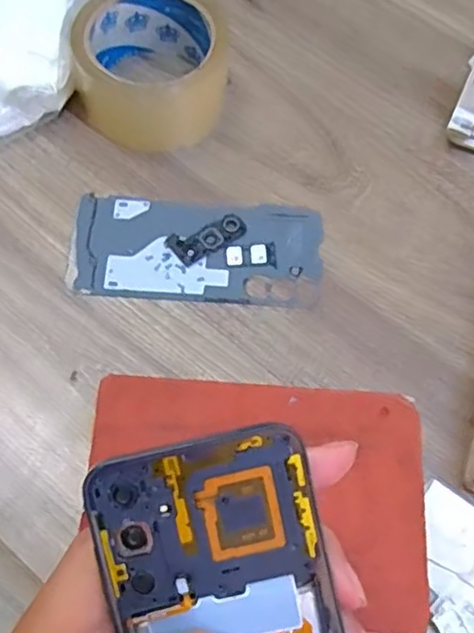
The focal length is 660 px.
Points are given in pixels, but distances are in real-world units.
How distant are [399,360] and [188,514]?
0.679 ft

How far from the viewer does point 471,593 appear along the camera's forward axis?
321 mm

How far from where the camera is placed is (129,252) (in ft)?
1.344

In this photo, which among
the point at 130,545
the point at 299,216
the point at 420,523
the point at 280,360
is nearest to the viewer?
the point at 130,545

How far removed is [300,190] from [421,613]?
265 millimetres

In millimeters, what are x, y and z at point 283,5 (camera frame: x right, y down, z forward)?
(33, -225, 510)

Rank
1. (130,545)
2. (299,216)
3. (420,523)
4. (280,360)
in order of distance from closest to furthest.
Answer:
(130,545)
(420,523)
(280,360)
(299,216)

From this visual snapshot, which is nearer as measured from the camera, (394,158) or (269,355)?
(269,355)

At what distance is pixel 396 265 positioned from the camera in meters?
0.418

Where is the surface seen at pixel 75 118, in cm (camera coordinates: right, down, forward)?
(-10.9, -13.2, 45.7)

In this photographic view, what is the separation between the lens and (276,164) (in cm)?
44.6

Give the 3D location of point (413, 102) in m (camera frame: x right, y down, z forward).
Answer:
(0.121, -0.146, 0.477)

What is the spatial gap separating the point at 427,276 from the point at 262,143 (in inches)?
5.51

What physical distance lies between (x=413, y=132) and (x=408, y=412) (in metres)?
0.220

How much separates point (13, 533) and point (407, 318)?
0.834ft

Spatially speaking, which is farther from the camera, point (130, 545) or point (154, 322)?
point (154, 322)

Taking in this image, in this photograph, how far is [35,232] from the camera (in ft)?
1.358

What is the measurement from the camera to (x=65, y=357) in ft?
1.243

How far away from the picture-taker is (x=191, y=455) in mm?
218

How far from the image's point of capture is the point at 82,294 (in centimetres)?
39.7

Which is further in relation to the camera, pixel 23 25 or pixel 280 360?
pixel 23 25

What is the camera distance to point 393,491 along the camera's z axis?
31.2 cm

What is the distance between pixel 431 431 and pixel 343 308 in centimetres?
8.9
